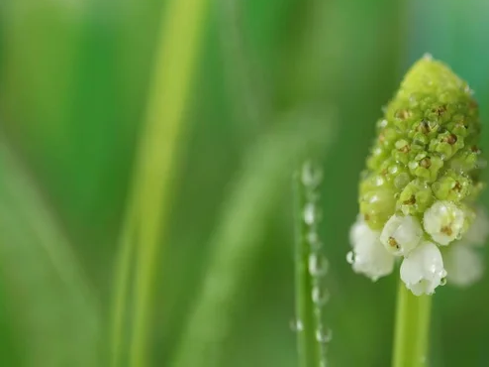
Q1. Please estimate the real-world length of the grape hyacinth flower at [423, 186], taking its longest visible dimension. Measure in m. Return JSON.
A1. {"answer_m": 0.019}

Q2. Judging from the image, how far is the grape hyacinth flower at [423, 186] from the white floret at [369, 252] (m)? Return JSON.
A2. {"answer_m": 0.009}

